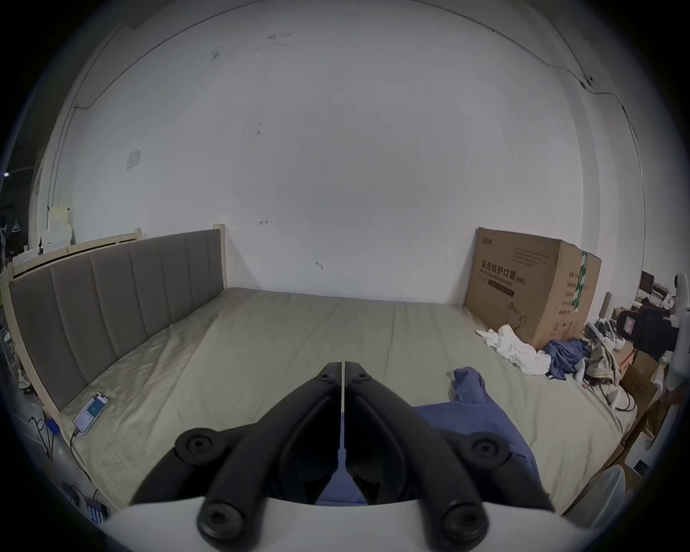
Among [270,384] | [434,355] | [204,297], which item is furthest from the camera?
[204,297]

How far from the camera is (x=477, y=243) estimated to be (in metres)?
1.070

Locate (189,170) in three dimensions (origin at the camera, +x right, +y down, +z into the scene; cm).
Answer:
(-101.9, -69.8, 96.1)

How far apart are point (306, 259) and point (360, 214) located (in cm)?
38.8

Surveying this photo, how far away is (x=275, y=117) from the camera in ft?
2.947

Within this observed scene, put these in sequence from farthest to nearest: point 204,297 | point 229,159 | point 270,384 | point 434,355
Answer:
point 229,159
point 204,297
point 434,355
point 270,384

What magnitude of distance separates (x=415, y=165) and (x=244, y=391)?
123.2 centimetres

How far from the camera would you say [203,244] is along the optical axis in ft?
2.836

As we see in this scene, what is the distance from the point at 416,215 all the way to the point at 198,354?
1168 mm

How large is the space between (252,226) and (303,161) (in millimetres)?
463

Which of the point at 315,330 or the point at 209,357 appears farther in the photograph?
the point at 315,330

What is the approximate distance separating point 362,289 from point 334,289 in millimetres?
162

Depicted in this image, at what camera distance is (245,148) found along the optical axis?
94.6 centimetres

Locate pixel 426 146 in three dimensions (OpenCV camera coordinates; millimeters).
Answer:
(454, -731, 939)

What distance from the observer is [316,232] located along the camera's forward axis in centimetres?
107.8

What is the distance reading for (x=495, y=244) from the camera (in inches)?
35.07

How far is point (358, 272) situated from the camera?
1133mm

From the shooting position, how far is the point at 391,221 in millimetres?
1059

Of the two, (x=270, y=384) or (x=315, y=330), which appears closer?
(x=270, y=384)

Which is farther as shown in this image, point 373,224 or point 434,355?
point 373,224

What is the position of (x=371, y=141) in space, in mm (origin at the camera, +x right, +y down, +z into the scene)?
(140, -734, 941)

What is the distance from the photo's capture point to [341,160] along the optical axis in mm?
973

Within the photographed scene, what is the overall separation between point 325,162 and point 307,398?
1.122m
